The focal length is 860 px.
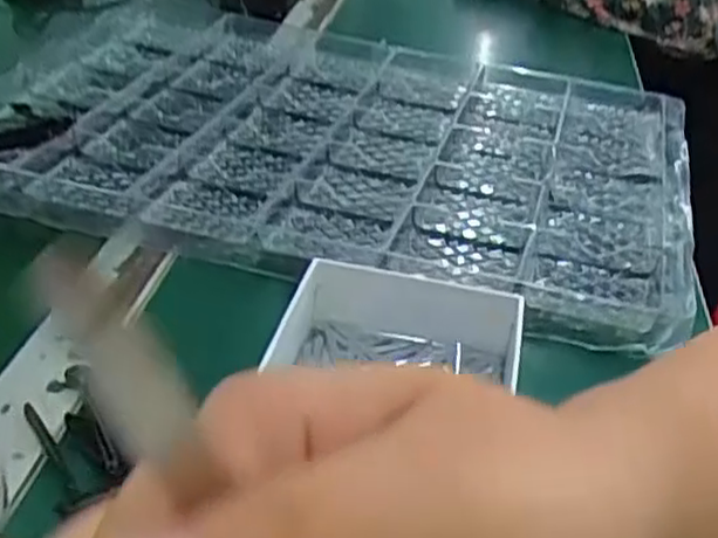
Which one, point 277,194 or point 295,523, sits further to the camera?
point 277,194

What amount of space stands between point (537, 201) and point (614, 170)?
81 mm

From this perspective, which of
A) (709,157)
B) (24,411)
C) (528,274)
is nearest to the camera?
(24,411)

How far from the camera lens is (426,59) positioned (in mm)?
678

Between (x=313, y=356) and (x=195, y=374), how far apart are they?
131mm

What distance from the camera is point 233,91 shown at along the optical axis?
2.034 feet

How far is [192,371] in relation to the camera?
0.522 meters

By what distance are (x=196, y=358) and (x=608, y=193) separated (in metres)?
0.276

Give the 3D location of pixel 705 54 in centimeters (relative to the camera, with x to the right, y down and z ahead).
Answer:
(36.4, -22.5, 90.0)

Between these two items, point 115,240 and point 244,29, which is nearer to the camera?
point 115,240

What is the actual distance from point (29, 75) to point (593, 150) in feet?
1.250

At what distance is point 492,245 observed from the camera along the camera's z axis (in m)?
0.475

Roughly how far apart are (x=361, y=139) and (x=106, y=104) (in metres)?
0.171

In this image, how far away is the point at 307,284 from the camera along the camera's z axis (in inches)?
16.32

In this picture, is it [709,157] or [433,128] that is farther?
[709,157]

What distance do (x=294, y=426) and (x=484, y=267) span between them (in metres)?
0.321

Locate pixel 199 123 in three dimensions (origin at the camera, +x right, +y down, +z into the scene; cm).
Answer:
(-10.4, -9.6, 56.9)

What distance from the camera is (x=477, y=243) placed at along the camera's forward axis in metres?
0.475

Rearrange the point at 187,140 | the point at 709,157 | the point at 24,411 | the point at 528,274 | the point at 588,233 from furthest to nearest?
1. the point at 709,157
2. the point at 187,140
3. the point at 588,233
4. the point at 528,274
5. the point at 24,411

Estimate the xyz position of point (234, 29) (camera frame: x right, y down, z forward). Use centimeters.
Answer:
(-10.1, -19.5, 70.8)

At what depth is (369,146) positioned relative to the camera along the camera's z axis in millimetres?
571

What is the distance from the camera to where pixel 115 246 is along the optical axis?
0.482 m

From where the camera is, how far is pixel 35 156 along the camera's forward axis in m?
0.512
